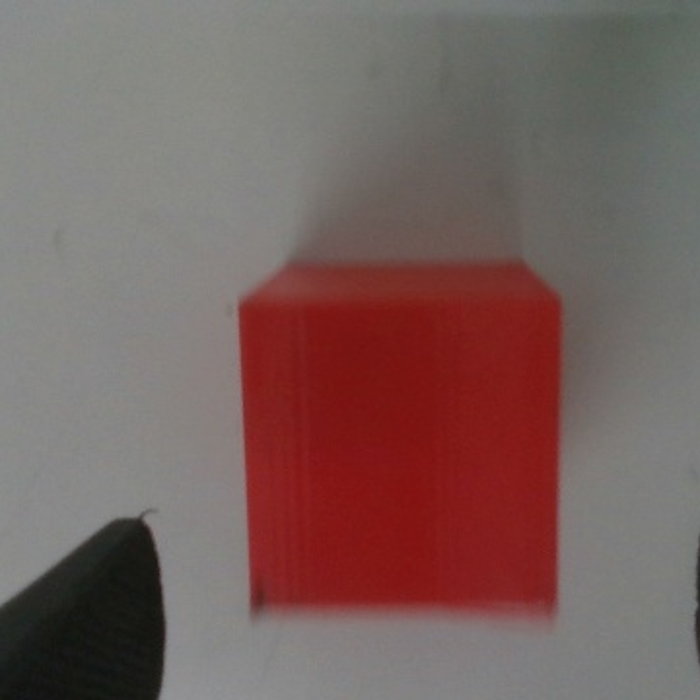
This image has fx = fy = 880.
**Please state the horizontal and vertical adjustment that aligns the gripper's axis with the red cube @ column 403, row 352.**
left 0.004 m, then up 0.019 m

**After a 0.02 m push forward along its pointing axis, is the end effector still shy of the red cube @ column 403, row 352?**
yes

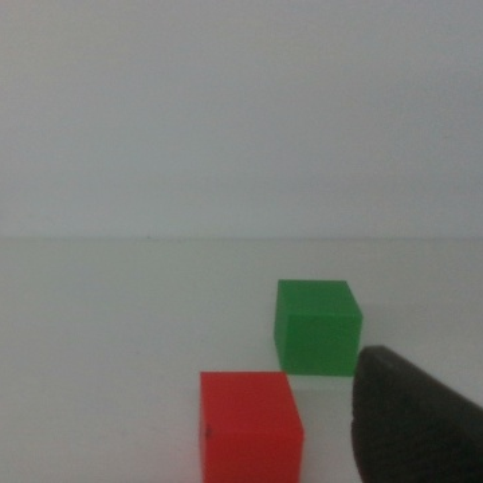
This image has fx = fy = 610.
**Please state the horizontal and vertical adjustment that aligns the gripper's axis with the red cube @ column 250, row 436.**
right 0.046 m, then down 0.132 m

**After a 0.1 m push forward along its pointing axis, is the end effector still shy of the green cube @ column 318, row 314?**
yes

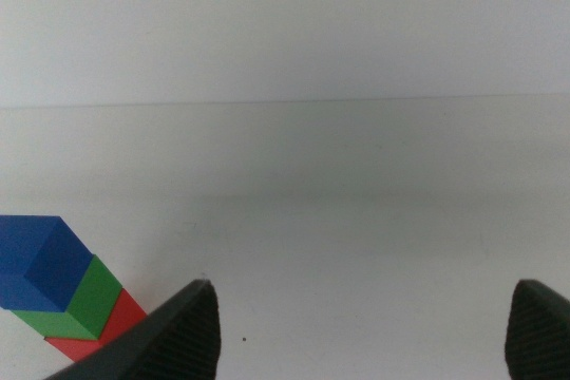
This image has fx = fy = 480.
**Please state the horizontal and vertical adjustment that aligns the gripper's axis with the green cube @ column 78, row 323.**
left 0.199 m, then down 0.143 m

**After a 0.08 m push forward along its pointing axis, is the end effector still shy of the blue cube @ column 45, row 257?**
yes

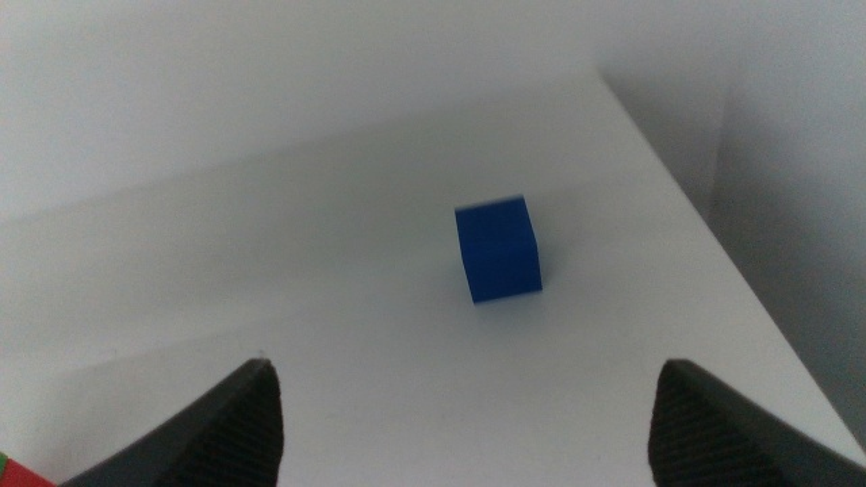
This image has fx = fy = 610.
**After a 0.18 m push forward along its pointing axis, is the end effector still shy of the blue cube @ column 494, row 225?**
yes

